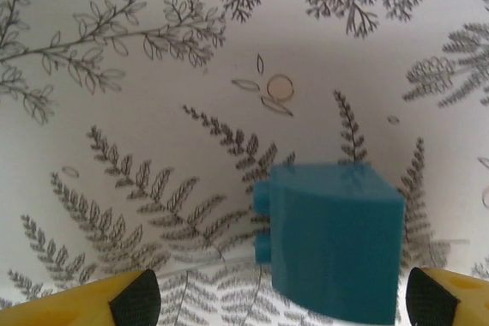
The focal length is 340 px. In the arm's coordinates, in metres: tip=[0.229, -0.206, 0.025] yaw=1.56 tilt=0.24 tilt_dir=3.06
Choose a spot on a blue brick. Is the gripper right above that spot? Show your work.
Blue brick: pixel (333, 239)
Where the gripper would land: (281, 260)
Error right in the picture ~ 0.011 m
Error up in the picture ~ 0.022 m
Picture right, in the arm's axes = (cos(yaw), sin(yaw)) = (cos(1.56), sin(1.56)) = (0.011, 1.000)
Picture up, in the arm's axes = (-sin(yaw), cos(yaw)) = (-1.000, 0.011)
Move = error right * picture right + error up * picture up = 0.011 * (0.011, 1.000) + 0.022 * (-1.000, 0.011) = (-0.022, 0.011) m
New position = tip + move = (0.229, -0.206) + (-0.022, 0.011) = (0.207, -0.195) m
Distance to move = sqrt((-0.022)**2 + 0.011**2) = 0.025 m
Lined up (within 0.02 m)? 0.025 >= 0.02, so no
